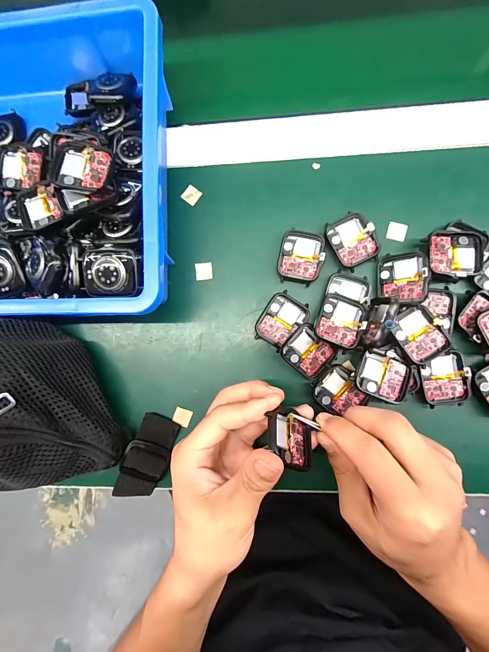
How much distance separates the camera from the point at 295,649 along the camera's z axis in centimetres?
28.5

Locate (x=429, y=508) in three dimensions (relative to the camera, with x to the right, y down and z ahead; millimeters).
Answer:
(106, 105, 166)

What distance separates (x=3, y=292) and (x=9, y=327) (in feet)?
0.100

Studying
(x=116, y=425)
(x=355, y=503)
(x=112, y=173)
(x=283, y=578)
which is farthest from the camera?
(x=283, y=578)

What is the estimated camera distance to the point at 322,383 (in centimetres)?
24.7

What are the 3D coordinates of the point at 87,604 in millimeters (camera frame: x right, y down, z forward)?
(-500, 889, 927)

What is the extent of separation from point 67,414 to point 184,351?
0.102m

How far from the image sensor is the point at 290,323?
0.839 feet

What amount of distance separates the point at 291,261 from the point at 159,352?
14.6 centimetres

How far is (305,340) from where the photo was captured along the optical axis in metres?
0.248

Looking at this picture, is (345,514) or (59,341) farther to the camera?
(59,341)

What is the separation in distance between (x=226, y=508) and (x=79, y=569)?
1135 mm

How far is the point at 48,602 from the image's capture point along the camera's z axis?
0.948 meters

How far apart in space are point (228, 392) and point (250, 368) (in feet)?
0.128

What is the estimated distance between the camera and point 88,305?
21.3cm

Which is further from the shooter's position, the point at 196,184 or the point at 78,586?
the point at 78,586

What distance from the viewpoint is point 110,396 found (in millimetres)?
270

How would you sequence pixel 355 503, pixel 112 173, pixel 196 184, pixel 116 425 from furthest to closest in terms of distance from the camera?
1. pixel 196 184
2. pixel 116 425
3. pixel 112 173
4. pixel 355 503

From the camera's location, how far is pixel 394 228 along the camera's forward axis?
0.258 metres

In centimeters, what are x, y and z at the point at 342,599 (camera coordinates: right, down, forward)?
(10.3, 28.8, 30.6)

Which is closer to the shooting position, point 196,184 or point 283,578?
point 196,184

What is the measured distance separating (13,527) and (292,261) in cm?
131.2

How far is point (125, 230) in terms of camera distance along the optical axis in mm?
232
